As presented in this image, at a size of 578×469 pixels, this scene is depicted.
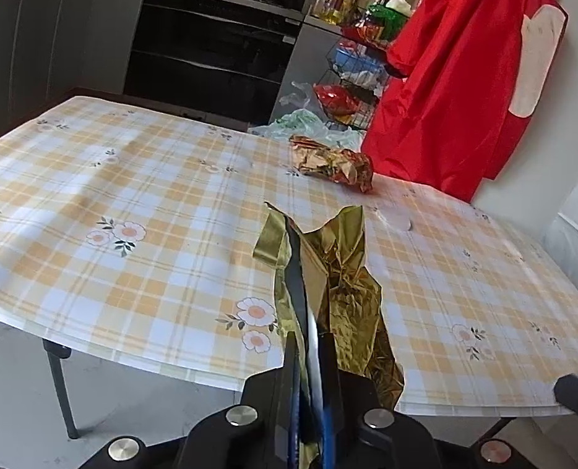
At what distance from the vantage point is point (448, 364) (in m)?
0.38

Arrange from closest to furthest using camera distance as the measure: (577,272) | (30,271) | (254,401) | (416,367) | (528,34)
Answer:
(254,401) → (30,271) → (416,367) → (528,34) → (577,272)

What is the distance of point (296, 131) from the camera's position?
1457 millimetres

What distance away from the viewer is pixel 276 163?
698mm

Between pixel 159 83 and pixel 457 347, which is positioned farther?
pixel 159 83

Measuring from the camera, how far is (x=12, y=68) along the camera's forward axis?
1.19 m

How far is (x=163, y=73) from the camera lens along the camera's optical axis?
6.472 ft

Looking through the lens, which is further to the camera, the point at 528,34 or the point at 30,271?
the point at 528,34

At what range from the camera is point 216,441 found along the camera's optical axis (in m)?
0.07

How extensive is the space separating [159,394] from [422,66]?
914mm

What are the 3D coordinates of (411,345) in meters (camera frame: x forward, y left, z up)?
(0.394, -0.135, -0.123)

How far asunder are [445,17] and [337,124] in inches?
33.30

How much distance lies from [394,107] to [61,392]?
1.02m

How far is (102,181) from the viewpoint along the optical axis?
46.8cm

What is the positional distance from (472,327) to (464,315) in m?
0.02

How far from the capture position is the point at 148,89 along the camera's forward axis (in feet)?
6.62

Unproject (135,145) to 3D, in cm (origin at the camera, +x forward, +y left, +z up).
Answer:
(59.0, 25.8, 14.9)
